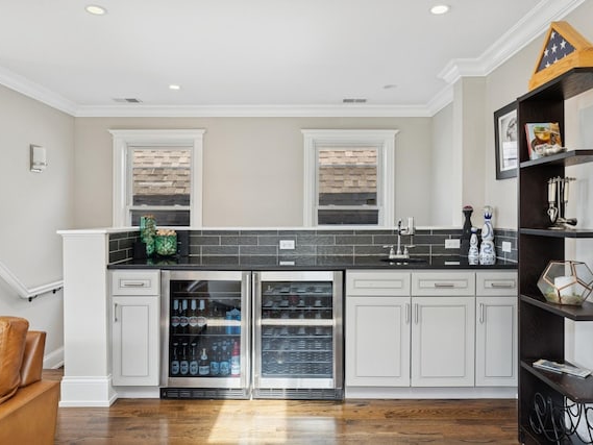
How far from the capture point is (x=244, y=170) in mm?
5132

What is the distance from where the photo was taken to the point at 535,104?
239 cm

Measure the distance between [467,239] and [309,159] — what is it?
212 cm

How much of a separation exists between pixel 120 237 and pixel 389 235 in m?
2.11

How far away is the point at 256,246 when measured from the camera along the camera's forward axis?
3720 millimetres

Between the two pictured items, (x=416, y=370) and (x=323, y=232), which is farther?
(x=323, y=232)

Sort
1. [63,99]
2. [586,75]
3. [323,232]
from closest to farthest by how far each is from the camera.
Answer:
[586,75]
[323,232]
[63,99]

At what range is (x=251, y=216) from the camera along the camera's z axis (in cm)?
514

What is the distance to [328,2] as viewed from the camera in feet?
8.55

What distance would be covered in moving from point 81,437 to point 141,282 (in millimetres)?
990

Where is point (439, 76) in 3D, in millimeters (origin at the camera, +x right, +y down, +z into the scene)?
(1265, -1293, 3966)

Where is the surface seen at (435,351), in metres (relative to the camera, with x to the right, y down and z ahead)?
(0.96, 0.89, 3.09)

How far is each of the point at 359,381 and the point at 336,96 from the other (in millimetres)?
2831

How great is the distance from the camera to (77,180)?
5.10 metres

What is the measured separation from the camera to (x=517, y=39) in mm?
3058

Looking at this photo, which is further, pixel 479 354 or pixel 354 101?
pixel 354 101

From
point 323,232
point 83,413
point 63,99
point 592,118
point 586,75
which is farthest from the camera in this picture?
point 63,99

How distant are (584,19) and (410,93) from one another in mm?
2135

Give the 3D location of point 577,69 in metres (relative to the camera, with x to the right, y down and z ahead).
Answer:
(1.21, -0.66, 1.92)

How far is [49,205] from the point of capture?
4507mm

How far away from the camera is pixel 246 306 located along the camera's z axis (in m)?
3.12

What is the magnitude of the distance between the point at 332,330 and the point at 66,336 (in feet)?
6.09

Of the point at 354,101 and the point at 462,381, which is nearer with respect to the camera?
the point at 462,381
